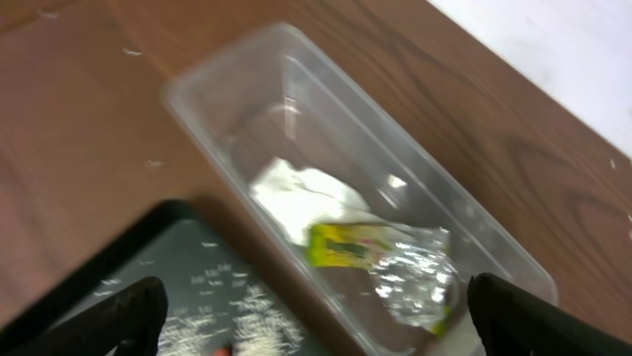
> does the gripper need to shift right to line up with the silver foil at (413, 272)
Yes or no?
Yes
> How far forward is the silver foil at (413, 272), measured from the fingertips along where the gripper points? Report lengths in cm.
Approx. 16.3 centimetres
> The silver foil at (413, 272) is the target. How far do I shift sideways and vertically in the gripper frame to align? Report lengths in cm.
9.1 centimetres right, 14.1 centimetres down
